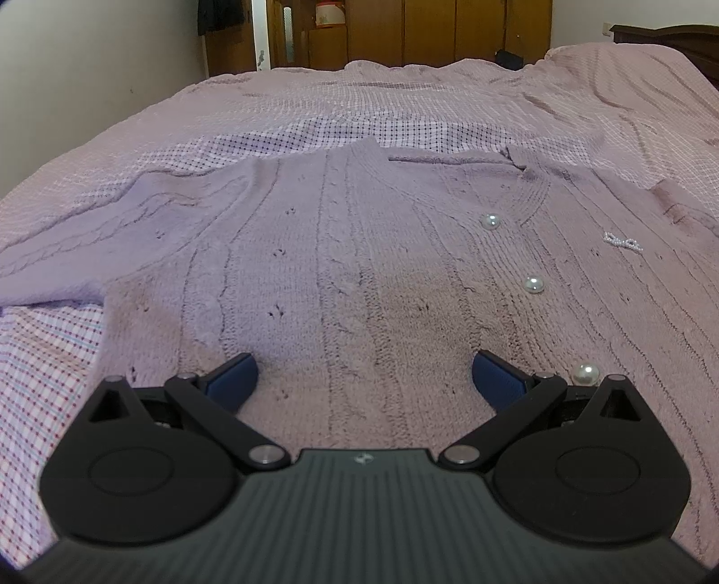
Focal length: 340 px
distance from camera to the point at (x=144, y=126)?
53.6 centimetres
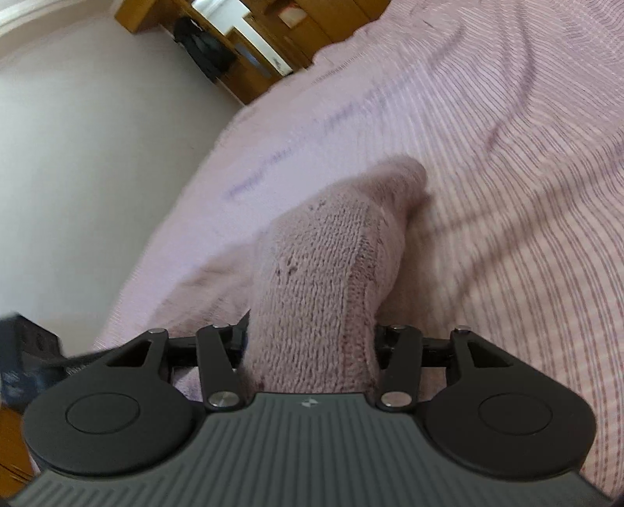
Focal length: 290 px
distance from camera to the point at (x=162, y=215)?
202.8 centimetres
